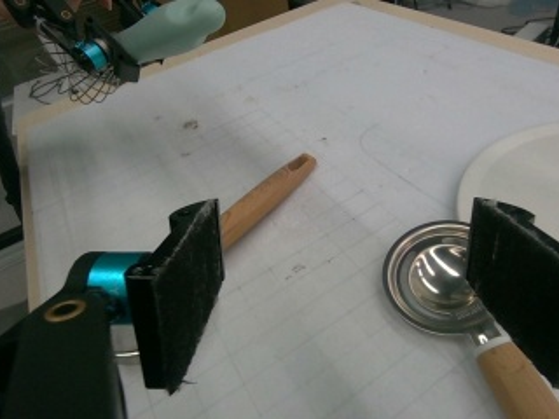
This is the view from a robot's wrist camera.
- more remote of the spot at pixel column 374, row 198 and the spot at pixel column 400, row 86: The spot at pixel column 400, row 86
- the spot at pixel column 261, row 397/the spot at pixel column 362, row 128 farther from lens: The spot at pixel column 362, row 128
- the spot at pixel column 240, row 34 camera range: 612 mm
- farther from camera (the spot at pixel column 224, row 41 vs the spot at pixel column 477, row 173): The spot at pixel column 224, row 41
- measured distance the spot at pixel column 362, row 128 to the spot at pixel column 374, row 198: 96 mm
